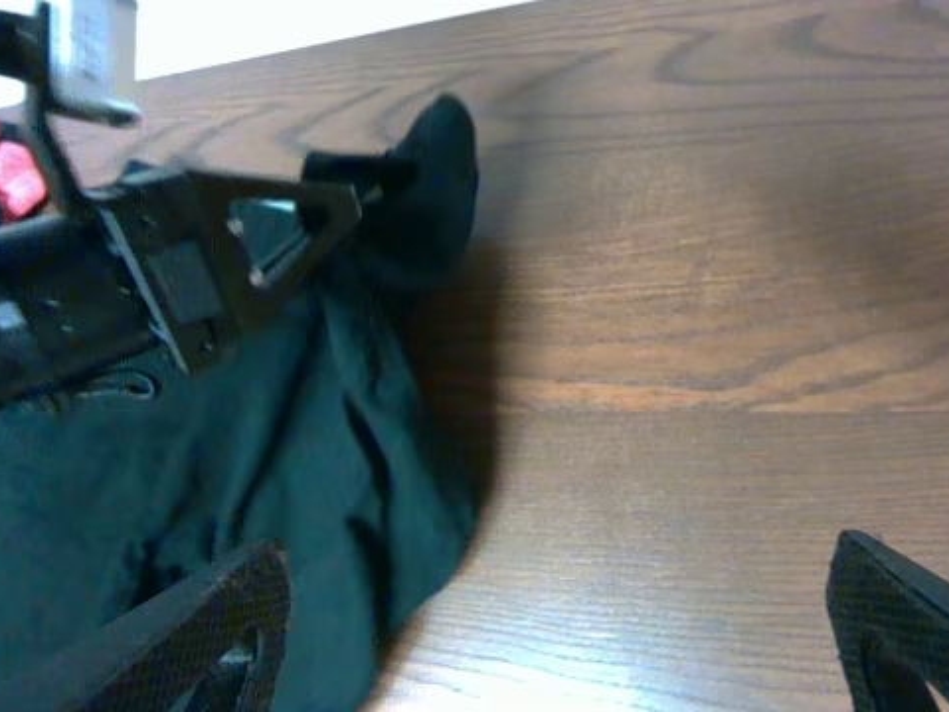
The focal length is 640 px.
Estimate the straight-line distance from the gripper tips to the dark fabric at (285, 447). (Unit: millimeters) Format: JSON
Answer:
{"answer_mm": 373}
